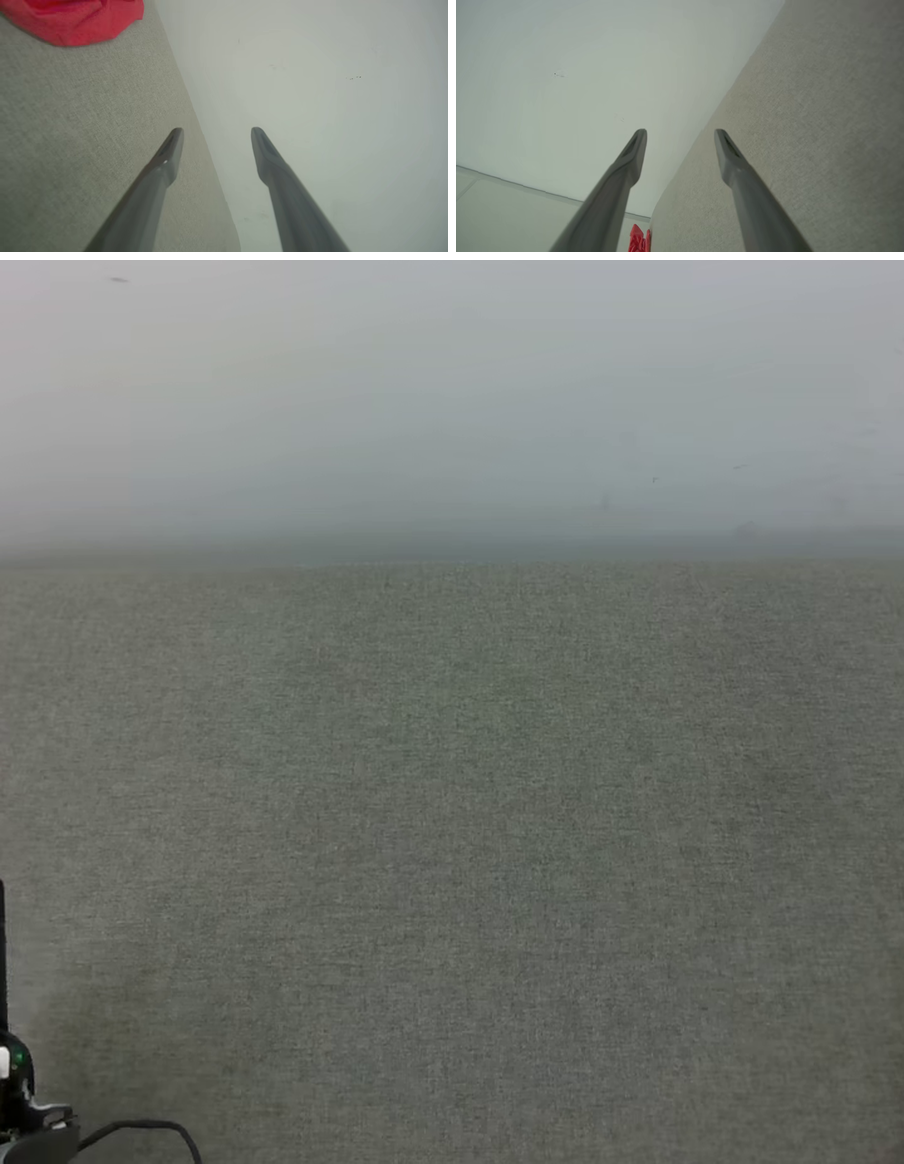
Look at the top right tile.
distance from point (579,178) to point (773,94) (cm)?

102.8 cm

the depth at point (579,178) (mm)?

929 mm

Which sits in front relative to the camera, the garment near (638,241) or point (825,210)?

point (825,210)

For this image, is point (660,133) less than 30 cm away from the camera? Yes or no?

no

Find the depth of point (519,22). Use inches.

19.4 in

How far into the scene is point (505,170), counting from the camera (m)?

0.925 m

